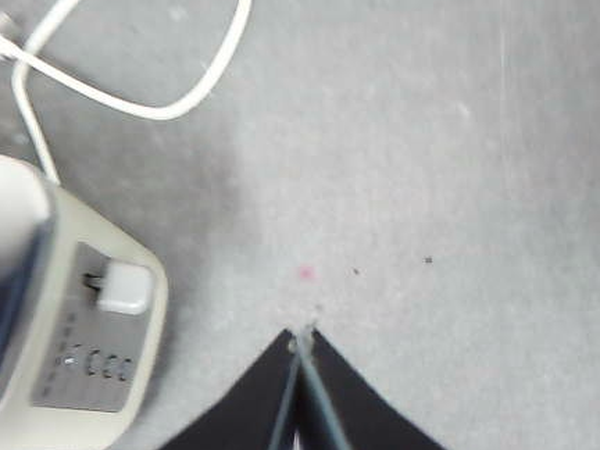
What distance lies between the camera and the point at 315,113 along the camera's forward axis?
0.494 metres

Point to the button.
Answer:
[121,289]

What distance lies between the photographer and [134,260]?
1.287ft

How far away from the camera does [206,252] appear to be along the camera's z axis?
18.51 inches

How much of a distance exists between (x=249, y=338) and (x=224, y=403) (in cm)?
35.5

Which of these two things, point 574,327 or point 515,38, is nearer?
point 574,327

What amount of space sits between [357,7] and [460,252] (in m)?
0.223

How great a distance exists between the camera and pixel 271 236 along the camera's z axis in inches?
18.39

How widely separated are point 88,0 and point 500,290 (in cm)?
42.7

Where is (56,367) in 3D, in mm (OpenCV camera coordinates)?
(-121, 71, 315)

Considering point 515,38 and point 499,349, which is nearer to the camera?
point 499,349

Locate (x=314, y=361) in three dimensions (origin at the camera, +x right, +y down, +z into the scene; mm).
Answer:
(3, 25, 113)

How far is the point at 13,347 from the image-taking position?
287 millimetres

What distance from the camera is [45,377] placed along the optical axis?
12.11 inches

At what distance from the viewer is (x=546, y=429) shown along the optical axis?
15.74 inches

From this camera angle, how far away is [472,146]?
18.39 inches

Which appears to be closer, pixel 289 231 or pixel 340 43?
pixel 289 231

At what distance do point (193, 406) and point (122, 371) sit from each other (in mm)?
72
